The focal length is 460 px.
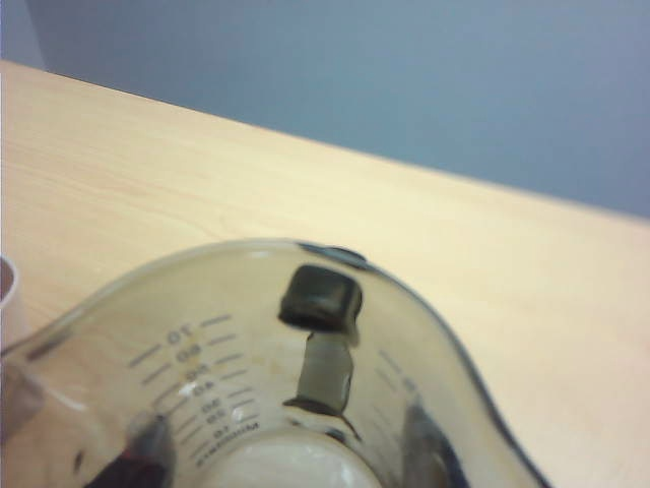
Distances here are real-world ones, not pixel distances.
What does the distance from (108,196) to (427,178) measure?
13.95 inches

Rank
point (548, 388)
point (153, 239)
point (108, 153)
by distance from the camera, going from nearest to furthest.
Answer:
point (548, 388) → point (153, 239) → point (108, 153)

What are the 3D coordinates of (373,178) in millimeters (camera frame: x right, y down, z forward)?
(50, -76, 548)

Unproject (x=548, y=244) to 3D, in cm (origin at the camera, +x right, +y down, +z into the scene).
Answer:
(22.3, 0.2, 47.5)

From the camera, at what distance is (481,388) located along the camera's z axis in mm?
328

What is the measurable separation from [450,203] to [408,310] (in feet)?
0.594

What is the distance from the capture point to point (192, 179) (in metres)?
0.506

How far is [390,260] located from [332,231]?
67 mm

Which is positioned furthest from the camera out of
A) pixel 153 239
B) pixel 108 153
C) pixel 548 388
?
pixel 108 153

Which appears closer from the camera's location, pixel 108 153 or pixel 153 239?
pixel 153 239

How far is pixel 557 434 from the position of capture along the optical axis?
0.990 feet

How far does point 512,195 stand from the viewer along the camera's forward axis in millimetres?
546

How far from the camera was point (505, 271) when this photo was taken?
1.422 feet

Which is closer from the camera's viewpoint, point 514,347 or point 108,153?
point 514,347

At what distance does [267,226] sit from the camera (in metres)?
0.452

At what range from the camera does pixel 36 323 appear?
1.099 feet

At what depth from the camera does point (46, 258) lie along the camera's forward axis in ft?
1.275

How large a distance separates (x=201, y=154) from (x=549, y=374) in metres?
0.431

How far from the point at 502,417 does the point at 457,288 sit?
4.89 inches

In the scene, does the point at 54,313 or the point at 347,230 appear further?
the point at 347,230

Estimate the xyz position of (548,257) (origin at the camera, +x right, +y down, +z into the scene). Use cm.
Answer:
(21.5, 1.5, 45.8)

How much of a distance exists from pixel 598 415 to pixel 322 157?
0.394m

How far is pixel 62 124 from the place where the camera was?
57.4 centimetres
